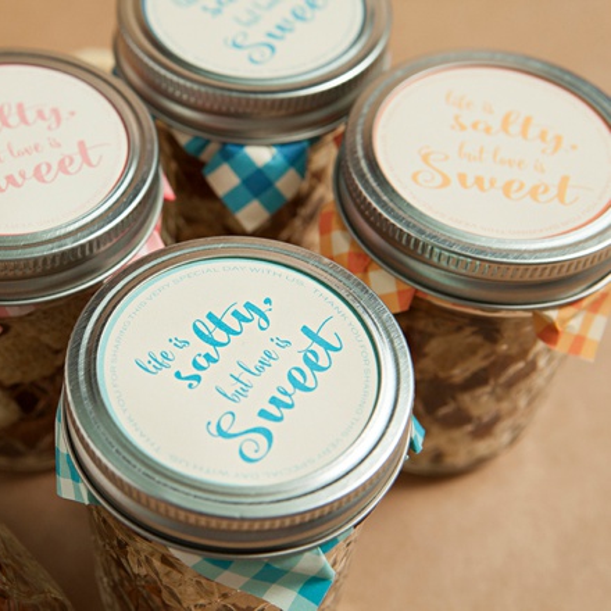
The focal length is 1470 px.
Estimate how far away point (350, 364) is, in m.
0.308
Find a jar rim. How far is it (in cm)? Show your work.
Pixel: (236, 499)
Opposite edges: (61, 418), (408, 435)
Apparent span = √((408 − 61)² + (435 − 418)²) = 347 px
Real span ≈ 7.0 cm
Distance = focal length × real span ÷ apparent span = 1470 × 7.0 ÷ 347 = 29.7 cm
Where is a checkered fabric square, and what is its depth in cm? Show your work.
Pixel: (250, 175)
Opposite edges: (175, 136), (299, 188)
Apparent span = √((299 − 175)² + (188 − 136)²) = 134 px
Real span ≈ 3.4 cm
Distance = focal length × real span ÷ apparent span = 1470 × 3.4 ÷ 134 = 37.3 cm
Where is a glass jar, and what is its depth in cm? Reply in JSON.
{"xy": [4, 229], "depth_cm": 33.3}
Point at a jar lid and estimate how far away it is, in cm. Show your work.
Pixel: (236, 396)
Opposite edges: (67, 382), (408, 413)
Apparent span = √((408 − 67)² + (413 − 382)²) = 342 px
Real span ≈ 7.0 cm
Distance = focal length × real span ÷ apparent span = 1470 × 7.0 ÷ 342 = 30.1 cm
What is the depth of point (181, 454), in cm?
29.5
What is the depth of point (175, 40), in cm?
37.4
